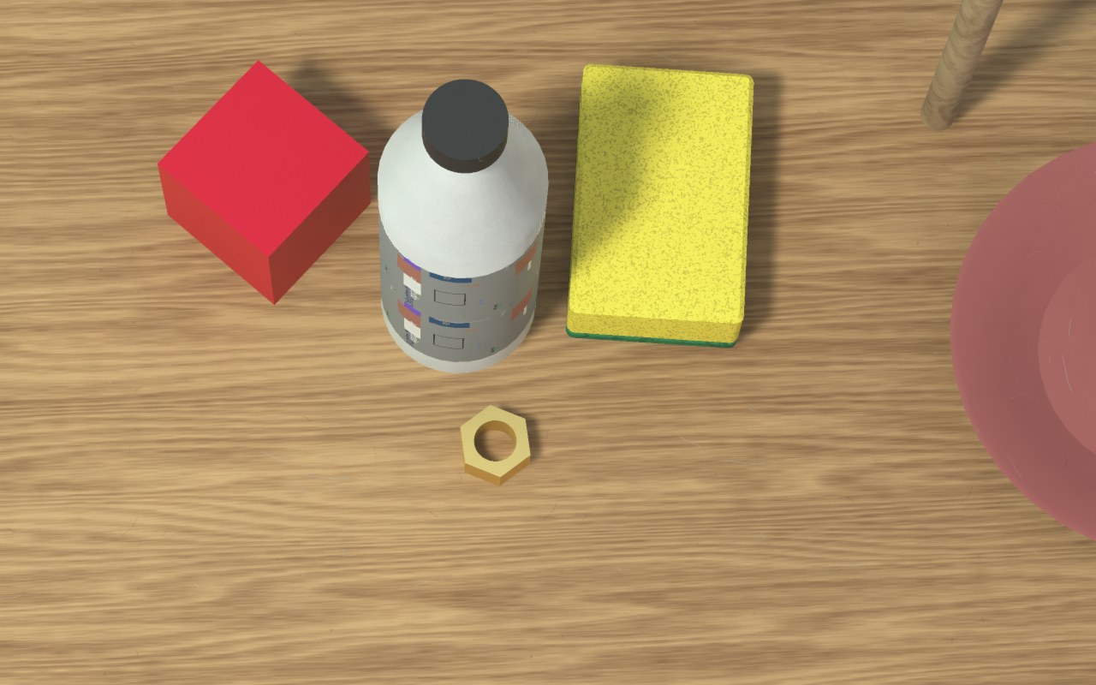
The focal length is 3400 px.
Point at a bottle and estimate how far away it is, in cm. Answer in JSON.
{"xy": [461, 229], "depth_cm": 120.6}
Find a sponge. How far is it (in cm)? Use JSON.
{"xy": [660, 206], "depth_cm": 133.4}
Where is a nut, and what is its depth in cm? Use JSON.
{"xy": [493, 423], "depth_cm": 133.0}
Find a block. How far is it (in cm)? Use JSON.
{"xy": [265, 181], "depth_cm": 130.6}
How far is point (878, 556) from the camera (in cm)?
132.9
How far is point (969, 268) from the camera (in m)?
1.34
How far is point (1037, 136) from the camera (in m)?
1.39
